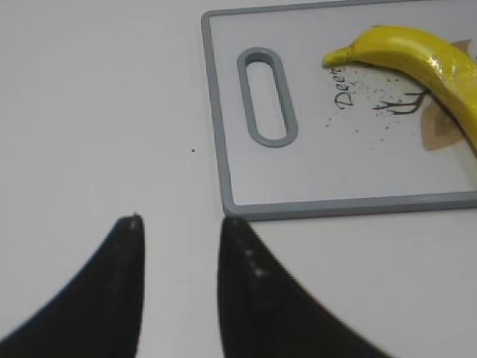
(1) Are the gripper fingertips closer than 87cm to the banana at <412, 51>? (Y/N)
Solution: Y
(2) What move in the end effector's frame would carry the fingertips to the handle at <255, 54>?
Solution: 7.2cm to the right, 3.2cm down, 35.6cm forward
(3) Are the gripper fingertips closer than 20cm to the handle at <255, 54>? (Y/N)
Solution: N
